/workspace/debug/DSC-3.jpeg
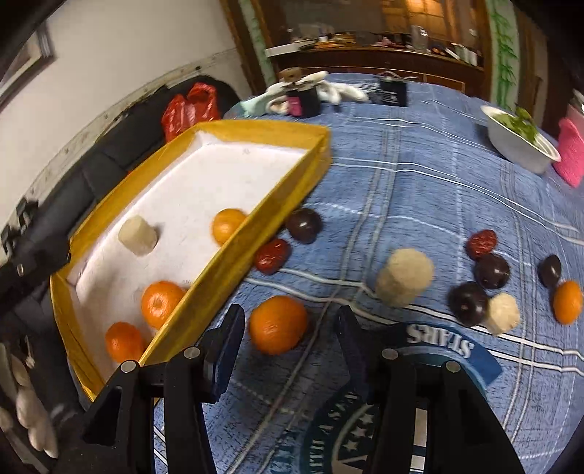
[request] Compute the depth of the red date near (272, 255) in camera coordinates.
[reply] 15.6 centimeters
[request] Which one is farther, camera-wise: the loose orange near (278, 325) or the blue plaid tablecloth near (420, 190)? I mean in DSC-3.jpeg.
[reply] the blue plaid tablecloth
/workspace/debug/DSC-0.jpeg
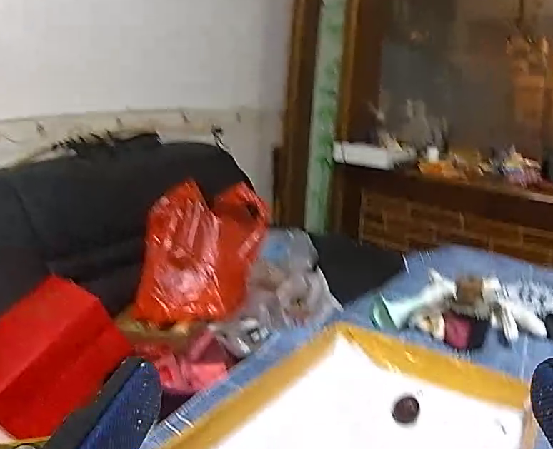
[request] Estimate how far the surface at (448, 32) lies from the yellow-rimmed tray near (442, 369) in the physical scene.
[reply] 142.0 centimeters
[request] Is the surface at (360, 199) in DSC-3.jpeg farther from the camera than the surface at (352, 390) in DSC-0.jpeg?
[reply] no
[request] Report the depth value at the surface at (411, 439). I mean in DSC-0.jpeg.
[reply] 33.8 centimeters
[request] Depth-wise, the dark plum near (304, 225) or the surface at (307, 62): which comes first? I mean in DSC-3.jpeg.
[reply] the dark plum near (304, 225)
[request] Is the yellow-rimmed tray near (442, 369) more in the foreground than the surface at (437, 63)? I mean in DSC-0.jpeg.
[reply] yes
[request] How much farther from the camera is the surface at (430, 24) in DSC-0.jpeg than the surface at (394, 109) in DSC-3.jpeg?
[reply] 116.9 centimeters
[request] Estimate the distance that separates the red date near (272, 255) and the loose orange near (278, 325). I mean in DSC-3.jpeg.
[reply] 5.8 centimeters
